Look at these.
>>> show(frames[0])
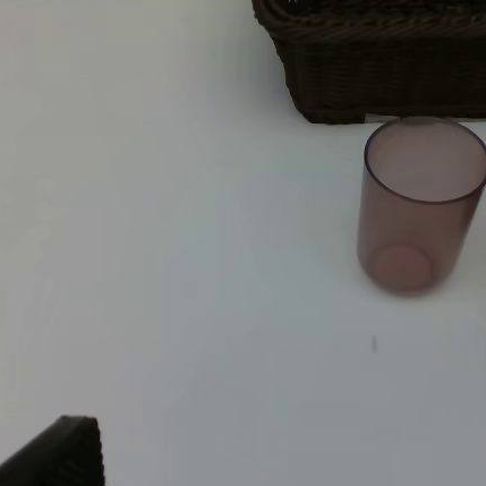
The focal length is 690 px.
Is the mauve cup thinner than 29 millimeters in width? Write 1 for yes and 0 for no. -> 0
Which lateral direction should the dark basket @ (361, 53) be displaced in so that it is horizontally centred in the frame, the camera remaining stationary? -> left
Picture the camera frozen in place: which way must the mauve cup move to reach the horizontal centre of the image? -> left
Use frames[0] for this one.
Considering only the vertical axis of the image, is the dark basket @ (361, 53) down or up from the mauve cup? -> up
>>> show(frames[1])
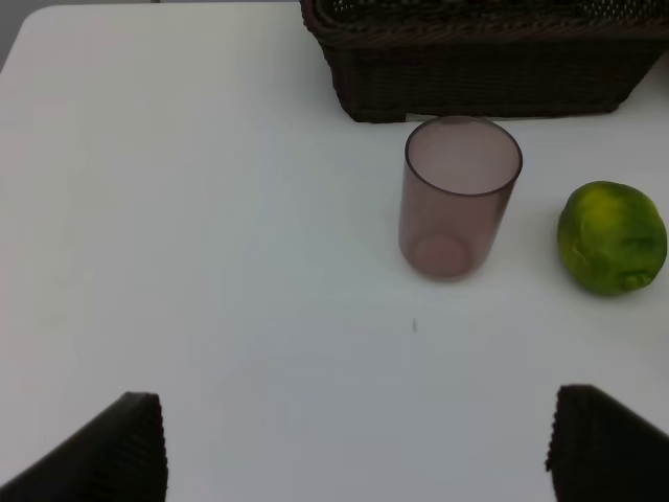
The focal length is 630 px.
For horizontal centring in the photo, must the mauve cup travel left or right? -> left
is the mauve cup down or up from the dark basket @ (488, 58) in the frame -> down
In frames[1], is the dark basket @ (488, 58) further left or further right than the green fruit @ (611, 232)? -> left
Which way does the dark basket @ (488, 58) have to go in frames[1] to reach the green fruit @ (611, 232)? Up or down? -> down
